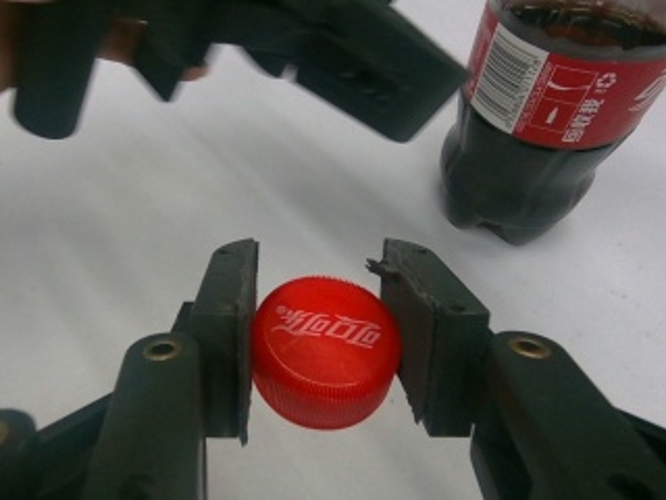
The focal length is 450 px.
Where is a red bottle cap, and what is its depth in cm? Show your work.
Pixel: (323, 361)
Endpoints: (326, 278), (326, 430)
Span in pixels = 430 − 278 = 152 px
True span ≈ 2.6 cm
Depth = focal length × true span / span in pixels = 450 × 2.6 / 152 = 7.7 cm
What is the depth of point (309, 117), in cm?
26.5
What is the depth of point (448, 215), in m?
0.214
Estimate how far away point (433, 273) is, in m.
0.082
